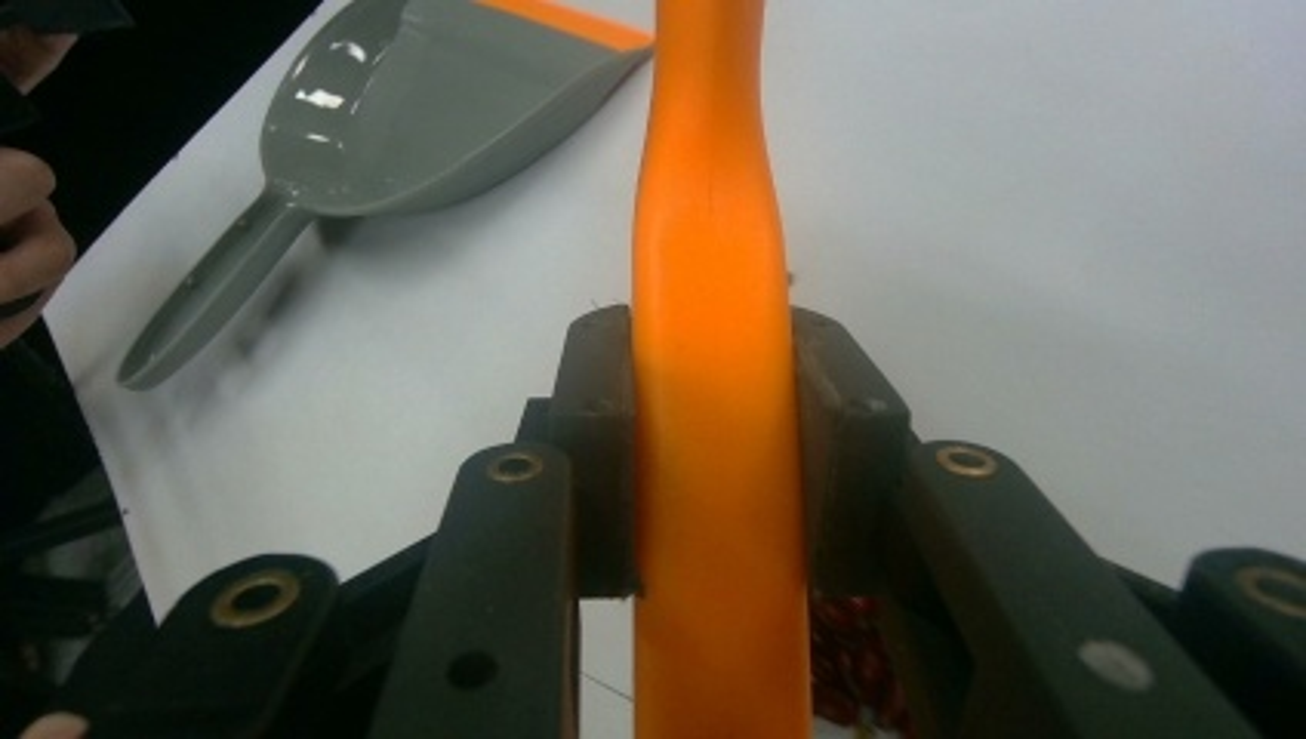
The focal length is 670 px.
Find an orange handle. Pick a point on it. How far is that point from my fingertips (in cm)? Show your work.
Where the fingertips would meet: pixel (704, 420), depth ≈ 11.2 cm
Orange handle: pixel (722, 682), depth ≈ 8.0 cm
Forward = object depth - fingertip depth = 8.0 - 11.2 = -3.2 cm
Right of the fingertips ≈ 0.0 cm
Down from the fingertips ≈ 2.9 cm
Total distance = √(forward² + right² + down²) = √((-3.2)² + 0.0² + 2.9²) = 4.3 cm
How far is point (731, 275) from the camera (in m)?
0.083
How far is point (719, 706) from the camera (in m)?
0.079
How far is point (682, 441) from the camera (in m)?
0.085
